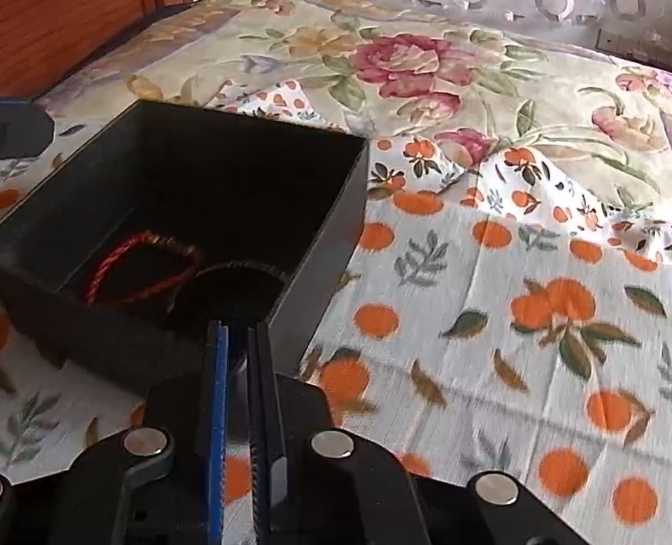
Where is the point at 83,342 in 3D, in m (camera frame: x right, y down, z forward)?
(-0.093, 0.028, 0.180)

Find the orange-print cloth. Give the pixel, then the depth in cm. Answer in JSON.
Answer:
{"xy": [579, 361], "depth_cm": 21.4}

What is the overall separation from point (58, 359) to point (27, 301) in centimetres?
4.2

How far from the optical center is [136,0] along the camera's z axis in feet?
3.679

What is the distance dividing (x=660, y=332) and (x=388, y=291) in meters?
0.140

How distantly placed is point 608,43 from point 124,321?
208.6 centimetres

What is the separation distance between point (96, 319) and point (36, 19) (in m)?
1.020

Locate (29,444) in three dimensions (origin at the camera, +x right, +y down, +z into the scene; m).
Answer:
(-0.119, 0.074, 0.178)

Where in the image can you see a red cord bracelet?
(139, 265)

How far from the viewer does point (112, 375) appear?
0.191 m

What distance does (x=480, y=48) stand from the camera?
3.521 feet

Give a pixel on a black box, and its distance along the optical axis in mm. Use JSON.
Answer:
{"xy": [207, 181], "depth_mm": 263}

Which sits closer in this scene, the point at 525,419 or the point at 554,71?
the point at 525,419

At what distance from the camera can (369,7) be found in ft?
4.016

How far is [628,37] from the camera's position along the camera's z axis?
162.4 centimetres

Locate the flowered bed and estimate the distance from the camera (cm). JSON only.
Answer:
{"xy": [411, 61], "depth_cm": 102.7}

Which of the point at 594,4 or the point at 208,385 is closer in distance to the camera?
the point at 208,385

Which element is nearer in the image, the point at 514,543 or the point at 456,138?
the point at 514,543

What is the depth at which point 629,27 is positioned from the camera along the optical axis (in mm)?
1595

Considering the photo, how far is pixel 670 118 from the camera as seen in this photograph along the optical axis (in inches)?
35.66

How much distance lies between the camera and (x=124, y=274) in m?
0.239
